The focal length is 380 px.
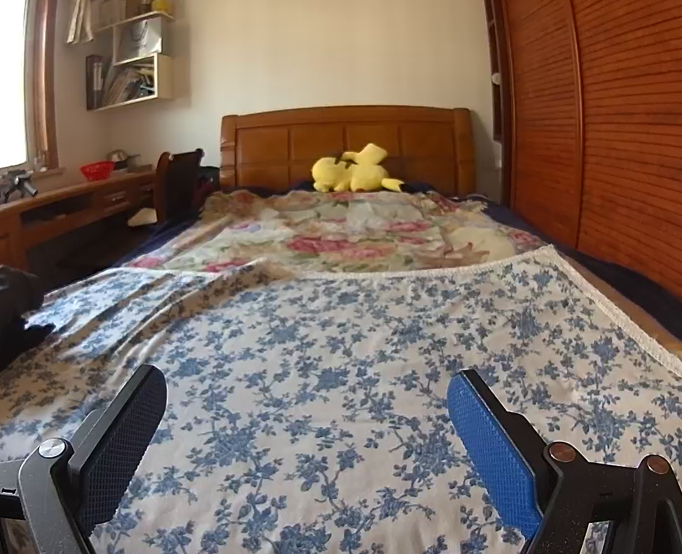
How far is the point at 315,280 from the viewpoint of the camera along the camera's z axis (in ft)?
3.173

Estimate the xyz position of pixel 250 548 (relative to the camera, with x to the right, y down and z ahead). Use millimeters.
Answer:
(-75, 246, 272)

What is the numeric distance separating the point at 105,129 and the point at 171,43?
73.4 centimetres

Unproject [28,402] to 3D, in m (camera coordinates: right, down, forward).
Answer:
(-0.466, 0.199, 0.411)

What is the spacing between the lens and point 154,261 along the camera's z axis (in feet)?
3.767

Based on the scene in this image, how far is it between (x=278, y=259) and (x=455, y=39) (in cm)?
179.3

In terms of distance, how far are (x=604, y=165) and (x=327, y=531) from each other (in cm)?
115.6

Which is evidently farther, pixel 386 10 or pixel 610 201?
pixel 386 10

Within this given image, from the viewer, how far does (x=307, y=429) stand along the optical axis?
449mm

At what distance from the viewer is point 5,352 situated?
1.626ft

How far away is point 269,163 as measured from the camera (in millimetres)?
2107

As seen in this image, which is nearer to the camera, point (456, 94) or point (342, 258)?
point (342, 258)

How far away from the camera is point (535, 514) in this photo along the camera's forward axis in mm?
62

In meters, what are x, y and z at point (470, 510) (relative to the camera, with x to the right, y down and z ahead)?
(0.128, 0.222, 0.300)

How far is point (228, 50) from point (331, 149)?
92.6 centimetres

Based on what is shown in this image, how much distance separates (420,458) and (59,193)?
169.5 cm

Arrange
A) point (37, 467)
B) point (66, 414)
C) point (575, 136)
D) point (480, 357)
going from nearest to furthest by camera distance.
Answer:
1. point (37, 467)
2. point (66, 414)
3. point (480, 357)
4. point (575, 136)

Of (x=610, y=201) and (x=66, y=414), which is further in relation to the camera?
(x=610, y=201)

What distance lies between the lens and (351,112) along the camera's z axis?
2.052 m

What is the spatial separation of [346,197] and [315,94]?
0.751 m

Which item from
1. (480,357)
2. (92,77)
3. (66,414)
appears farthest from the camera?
(92,77)

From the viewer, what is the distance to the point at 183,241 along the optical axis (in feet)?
4.392

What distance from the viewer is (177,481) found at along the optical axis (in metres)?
0.340
